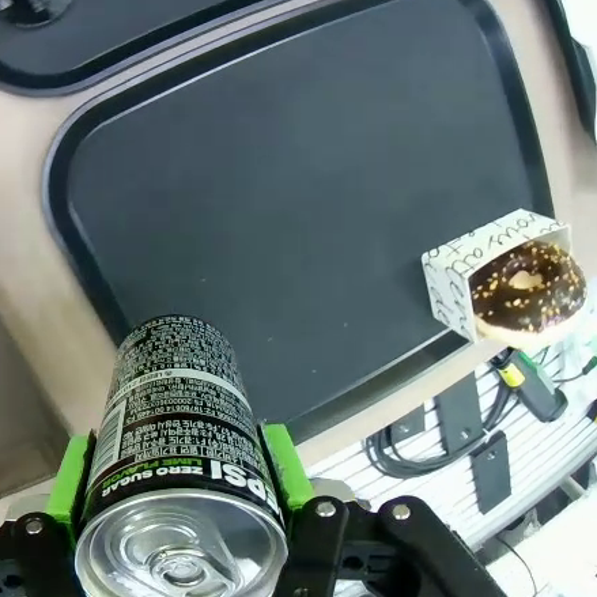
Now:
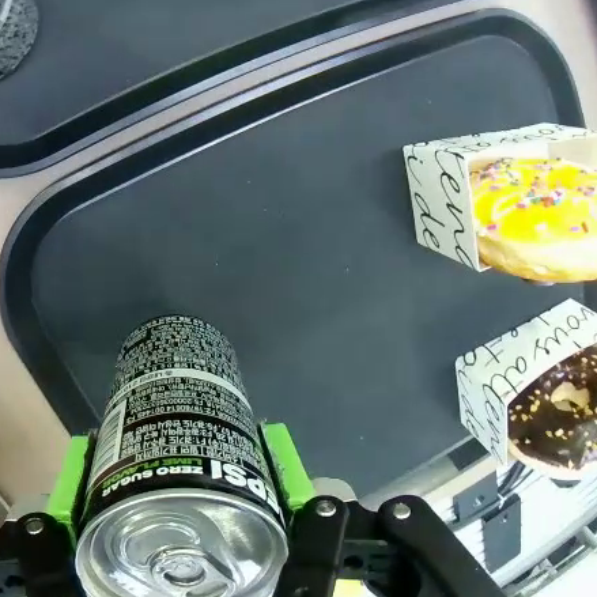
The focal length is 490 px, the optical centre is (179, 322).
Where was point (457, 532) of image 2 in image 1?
[447, 468]
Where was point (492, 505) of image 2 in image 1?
[479, 440]
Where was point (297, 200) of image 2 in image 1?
[278, 116]
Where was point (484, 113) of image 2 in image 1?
[426, 51]
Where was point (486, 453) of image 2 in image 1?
[461, 342]
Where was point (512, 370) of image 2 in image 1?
[470, 257]
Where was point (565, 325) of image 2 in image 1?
[515, 225]
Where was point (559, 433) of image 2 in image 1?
[517, 302]
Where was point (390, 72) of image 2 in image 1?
[347, 20]
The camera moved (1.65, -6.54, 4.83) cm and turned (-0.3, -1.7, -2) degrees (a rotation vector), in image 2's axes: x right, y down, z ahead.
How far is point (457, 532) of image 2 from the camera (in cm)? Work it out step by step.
In image 1: (447, 468)
Lens distortion: too large to triangulate
Estimated depth ≈ 54.6 cm
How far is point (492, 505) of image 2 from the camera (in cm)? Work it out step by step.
In image 1: (479, 440)
Lens distortion: too large to triangulate
Estimated depth ≈ 52.5 cm
